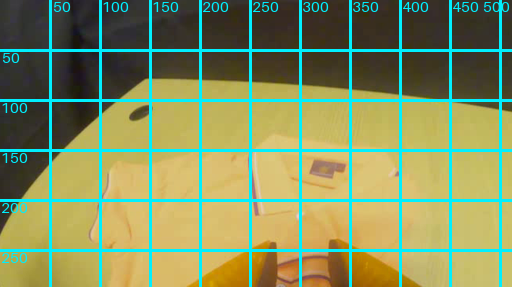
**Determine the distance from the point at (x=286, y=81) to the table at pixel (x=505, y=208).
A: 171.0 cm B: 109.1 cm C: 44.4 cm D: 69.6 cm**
C

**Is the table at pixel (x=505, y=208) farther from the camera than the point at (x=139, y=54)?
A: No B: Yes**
A

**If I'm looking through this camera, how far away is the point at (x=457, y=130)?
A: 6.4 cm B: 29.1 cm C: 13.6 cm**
B

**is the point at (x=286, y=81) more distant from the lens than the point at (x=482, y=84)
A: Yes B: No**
A

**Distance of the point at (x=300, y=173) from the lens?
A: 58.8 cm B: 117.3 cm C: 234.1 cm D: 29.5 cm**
D

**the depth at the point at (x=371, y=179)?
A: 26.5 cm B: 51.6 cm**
A

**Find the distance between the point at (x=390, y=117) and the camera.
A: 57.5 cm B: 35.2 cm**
B

